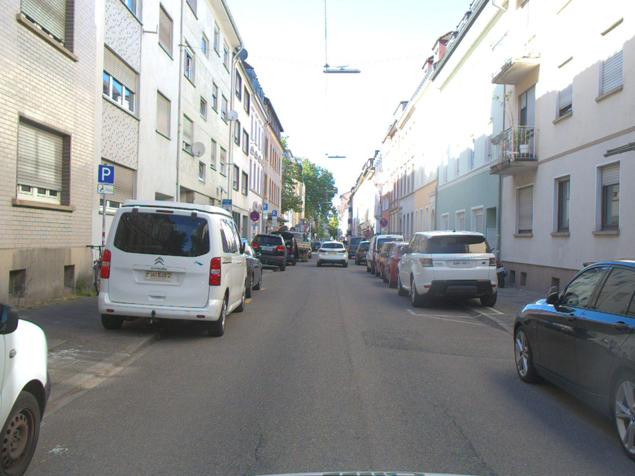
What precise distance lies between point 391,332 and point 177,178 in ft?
53.1

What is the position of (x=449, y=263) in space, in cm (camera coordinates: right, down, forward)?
(295, 56, 1426)

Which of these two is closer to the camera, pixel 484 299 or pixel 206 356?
pixel 206 356

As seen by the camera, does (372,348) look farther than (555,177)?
No

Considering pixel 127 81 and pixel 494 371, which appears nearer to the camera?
pixel 494 371

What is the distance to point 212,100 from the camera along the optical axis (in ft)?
105

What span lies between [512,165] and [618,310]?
14.8 metres

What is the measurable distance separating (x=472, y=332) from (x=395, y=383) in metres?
4.47

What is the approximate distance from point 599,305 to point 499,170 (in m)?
15.8

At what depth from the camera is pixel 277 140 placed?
69.2 m

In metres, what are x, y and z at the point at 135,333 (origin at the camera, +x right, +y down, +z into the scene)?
(-2.76, 1.39, 9.85)

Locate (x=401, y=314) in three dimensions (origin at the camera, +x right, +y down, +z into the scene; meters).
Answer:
(1.71, 1.50, 13.08)

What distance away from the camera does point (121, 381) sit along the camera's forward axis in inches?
277

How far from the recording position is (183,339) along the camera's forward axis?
984 centimetres

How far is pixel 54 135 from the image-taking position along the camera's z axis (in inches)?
528

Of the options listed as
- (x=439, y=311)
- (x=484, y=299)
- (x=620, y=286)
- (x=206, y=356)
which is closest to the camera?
(x=620, y=286)

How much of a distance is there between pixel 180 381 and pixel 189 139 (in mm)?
21304

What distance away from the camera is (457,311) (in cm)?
1403

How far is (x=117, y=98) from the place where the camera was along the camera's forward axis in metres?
20.4

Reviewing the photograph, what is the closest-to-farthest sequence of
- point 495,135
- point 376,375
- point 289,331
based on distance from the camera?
point 376,375 → point 289,331 → point 495,135

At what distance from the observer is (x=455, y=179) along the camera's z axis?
30.8 m

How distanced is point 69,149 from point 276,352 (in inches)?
310

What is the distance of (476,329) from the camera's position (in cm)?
1130
